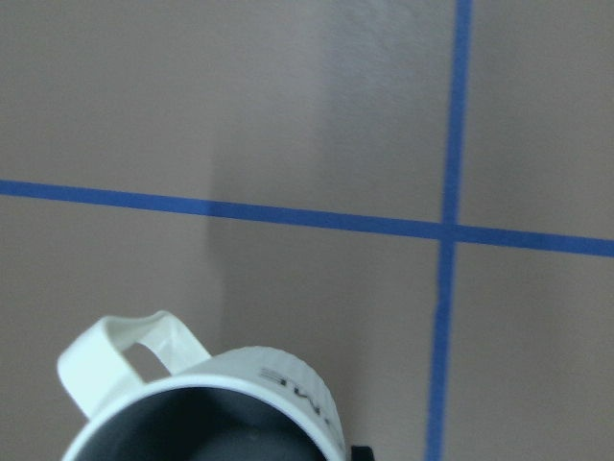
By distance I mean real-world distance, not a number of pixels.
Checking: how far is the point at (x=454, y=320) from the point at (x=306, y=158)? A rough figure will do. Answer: Best guess: 13 cm.
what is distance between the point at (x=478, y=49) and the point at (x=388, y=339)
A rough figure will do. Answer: 19 cm or so.
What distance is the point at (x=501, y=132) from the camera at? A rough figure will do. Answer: Looks like 27 cm.
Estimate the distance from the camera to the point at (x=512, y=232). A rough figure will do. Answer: It's roughly 26 cm from the lens.
